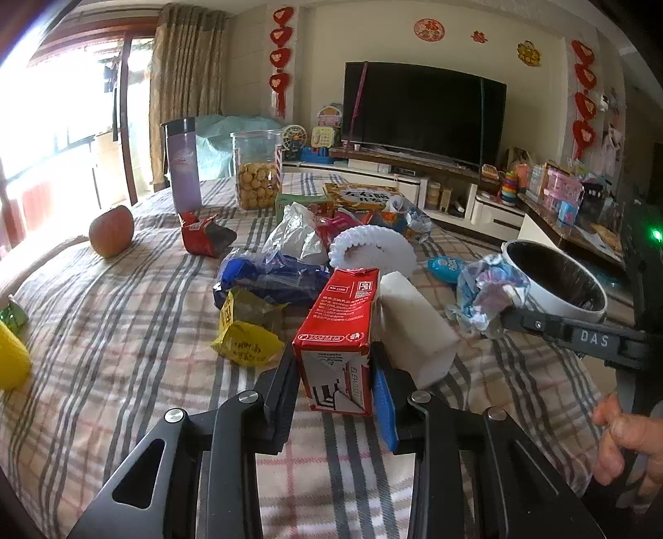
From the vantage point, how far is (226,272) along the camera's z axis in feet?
0.636

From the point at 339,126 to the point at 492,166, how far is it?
4.078 feet

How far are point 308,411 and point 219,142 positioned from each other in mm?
2085

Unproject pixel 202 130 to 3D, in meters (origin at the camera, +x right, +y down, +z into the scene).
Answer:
(-1.120, -1.307, 1.668)

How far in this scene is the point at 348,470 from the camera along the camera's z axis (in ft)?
0.398

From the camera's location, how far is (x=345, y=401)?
10.3 cm

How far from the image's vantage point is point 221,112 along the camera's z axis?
215.3cm

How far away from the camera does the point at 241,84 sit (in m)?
1.936

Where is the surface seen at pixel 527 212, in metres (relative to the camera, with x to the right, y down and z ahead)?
(0.995, -0.380, 1.018)

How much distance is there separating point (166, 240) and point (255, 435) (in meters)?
0.390

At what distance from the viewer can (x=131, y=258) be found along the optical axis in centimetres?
29.1

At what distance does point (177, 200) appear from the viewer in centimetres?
42.7

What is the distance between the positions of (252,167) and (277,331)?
1.185 feet

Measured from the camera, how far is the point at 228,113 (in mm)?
2150

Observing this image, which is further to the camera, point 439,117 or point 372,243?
point 439,117

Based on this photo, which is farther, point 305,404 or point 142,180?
point 142,180

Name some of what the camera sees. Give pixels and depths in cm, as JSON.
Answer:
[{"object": "red carton", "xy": [339, 331], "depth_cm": 10.0}, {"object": "plaid cloth", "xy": [124, 331], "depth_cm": 18.1}]

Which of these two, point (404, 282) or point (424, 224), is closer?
point (404, 282)
